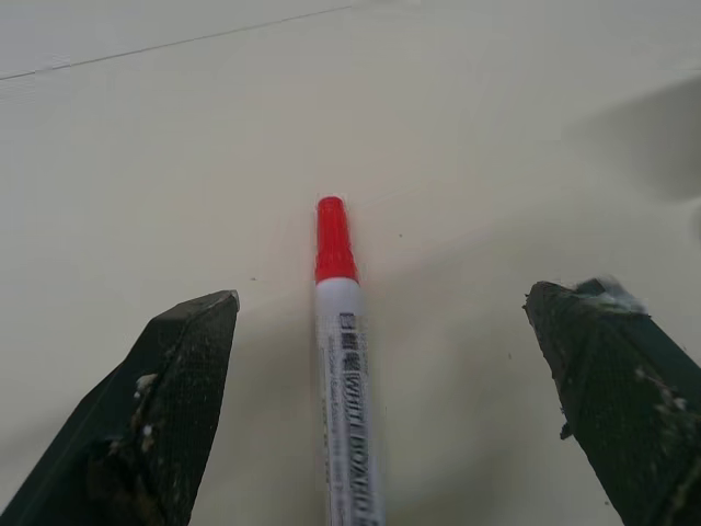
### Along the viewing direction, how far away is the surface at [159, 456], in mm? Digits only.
61

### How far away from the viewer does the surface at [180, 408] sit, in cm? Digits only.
6.8

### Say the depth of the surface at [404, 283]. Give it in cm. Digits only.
15.4

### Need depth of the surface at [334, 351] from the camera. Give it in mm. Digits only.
122

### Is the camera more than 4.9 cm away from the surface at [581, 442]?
yes

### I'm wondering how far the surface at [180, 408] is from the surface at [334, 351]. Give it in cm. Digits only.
5.8

